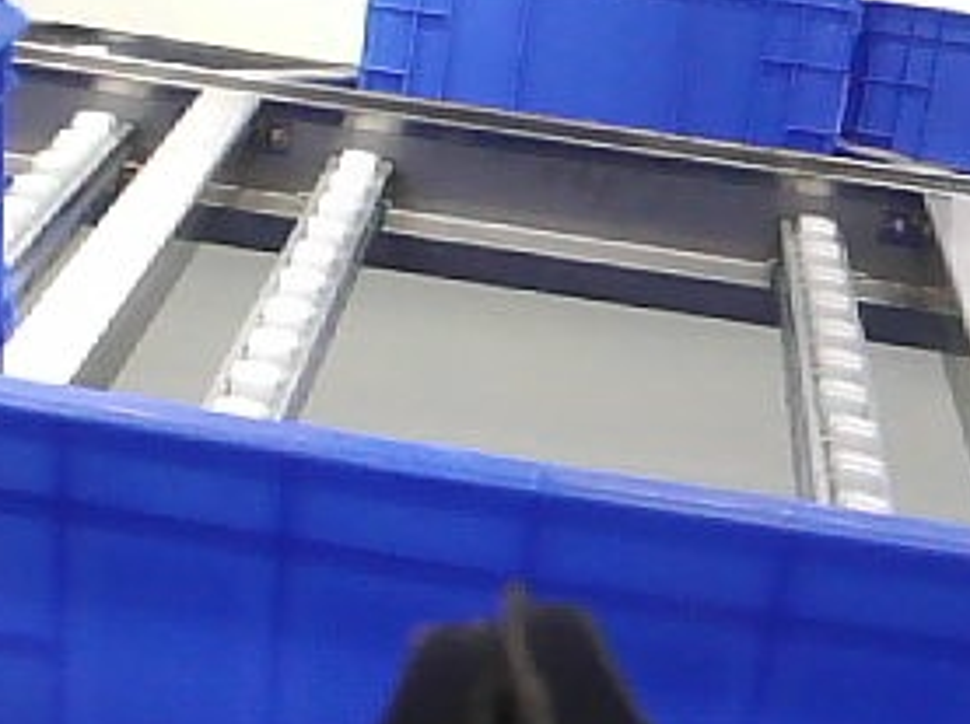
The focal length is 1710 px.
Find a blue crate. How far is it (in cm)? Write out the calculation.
Location: (600, 33)
Opposite edges: (373, 1), (852, 66)
Span in the image = sqrt((852 - 373)^2 + (66 - 1)^2) = 483 px
Real span ≈ 39.0 cm
Distance = focal length * real span / span in the image = 1710 * 39.0 / 483 = 138.1 cm
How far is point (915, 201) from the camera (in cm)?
107.9
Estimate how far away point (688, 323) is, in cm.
107.2
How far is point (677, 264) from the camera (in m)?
1.094
